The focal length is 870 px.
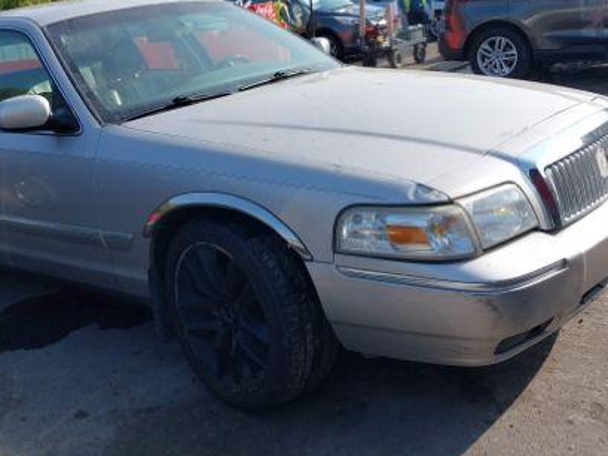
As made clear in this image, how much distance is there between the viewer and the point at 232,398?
131 inches

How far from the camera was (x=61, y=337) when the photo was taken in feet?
14.0

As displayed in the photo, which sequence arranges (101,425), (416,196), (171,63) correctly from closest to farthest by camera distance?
(416,196)
(101,425)
(171,63)

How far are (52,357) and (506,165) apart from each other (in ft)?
7.63

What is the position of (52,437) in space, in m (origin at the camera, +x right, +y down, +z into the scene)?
(-0.98, 0.81, 3.34)

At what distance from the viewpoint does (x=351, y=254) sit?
2877 millimetres

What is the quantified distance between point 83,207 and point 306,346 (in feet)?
4.07

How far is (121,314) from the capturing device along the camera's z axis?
4.52m

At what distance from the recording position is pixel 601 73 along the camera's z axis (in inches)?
446

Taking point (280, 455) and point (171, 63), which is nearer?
point (280, 455)

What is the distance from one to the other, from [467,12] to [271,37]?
21.5ft

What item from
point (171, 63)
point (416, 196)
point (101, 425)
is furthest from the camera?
point (171, 63)

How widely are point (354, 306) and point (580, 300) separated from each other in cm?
81

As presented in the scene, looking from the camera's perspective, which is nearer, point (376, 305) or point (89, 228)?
point (376, 305)

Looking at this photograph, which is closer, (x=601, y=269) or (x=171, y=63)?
(x=601, y=269)

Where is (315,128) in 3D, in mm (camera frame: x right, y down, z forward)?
(45, -384, 3326)

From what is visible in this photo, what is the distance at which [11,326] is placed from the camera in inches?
177

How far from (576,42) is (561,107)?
23.0ft

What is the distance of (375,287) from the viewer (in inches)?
112

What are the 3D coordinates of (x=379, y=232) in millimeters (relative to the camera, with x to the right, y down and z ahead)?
(247, 14, 2834)

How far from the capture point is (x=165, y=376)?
3.77 metres

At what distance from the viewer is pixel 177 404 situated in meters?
3.51

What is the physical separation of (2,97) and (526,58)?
7570mm
